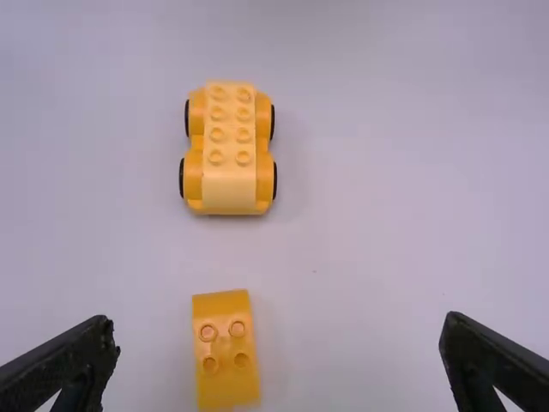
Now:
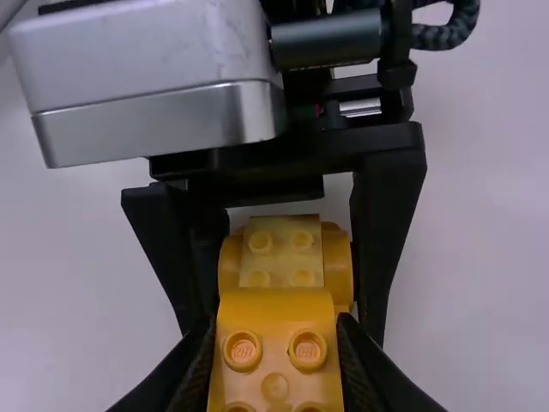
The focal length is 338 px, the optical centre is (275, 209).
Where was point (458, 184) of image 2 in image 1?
[336, 84]
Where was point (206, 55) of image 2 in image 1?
out of view
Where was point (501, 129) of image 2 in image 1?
[371, 51]
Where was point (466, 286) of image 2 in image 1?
[328, 143]
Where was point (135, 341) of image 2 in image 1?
[114, 163]
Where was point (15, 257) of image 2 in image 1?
out of view
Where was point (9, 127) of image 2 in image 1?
out of view
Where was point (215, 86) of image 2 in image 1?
out of view
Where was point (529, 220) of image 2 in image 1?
[372, 110]
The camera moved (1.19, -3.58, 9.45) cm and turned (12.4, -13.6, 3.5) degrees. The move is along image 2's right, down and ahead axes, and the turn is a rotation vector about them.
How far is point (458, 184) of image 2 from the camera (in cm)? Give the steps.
Same point in image 1: (336, 84)
Lens distortion: small
Corrected for the turn = (336, 84) rotated by (-12.4, 13.6, -3.5) degrees = (412, 151)
Parallax in x = 412 − 458 = -46 px
Pixels from centre = 412 − 275 = 137 px
Depth = (focal length × move right − pixels from centre × move ahead) ÷ parallax = (338 × 1.19 − 137 × 9.45) ÷ (-46) = (402.22 − 1294.65) ÷ (-46) = -892.43 ÷ (-46) = 19.4 cm
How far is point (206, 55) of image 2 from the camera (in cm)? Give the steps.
Same point in image 1: out of view, so can't triangulate
Estimated depth ≈ 5.4 cm
